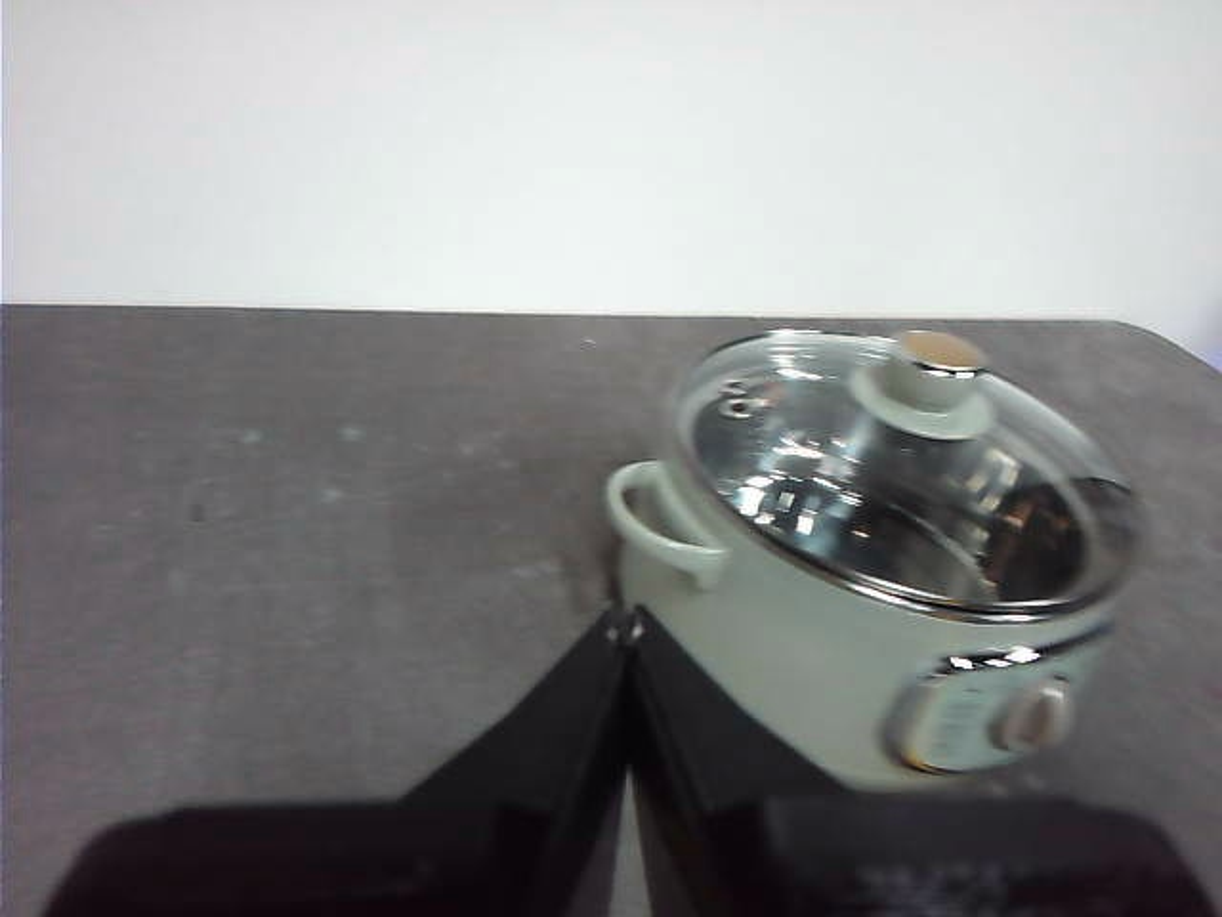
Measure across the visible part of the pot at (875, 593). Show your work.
Actual size ≈ 23.5 cm
Opposite edges: (680, 385), (1075, 701)
Size in the image = sqrt((1075 - 680)^2 + (701 - 385)^2) = 506 px
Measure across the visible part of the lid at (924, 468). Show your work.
Actual size ≈ 23.8 cm
Opposite edges: (678, 435), (1131, 496)
Size in the image = sqrt((1131 - 678)^2 + (496 - 435)^2) = 457 px
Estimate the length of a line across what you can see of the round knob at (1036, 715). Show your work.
Actual size ≈ 3.7 cm
Opposite edges: (994, 726), (1072, 707)
Size in the image = sqrt((1072 - 994)^2 + (726 - 707)^2) = 80 px
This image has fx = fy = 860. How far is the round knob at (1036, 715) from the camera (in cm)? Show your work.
Depth = focal length * actual size / size in the image = 860 * 3.7 / 80 = 39.8 cm
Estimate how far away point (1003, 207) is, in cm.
95.8
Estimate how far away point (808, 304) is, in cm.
95.5
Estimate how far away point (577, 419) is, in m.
0.689
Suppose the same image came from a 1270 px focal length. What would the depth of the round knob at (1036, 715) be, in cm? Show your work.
Depth = focal length * actual size / size in the image = 1270 * 3.7 / 80 = 58.7 cm
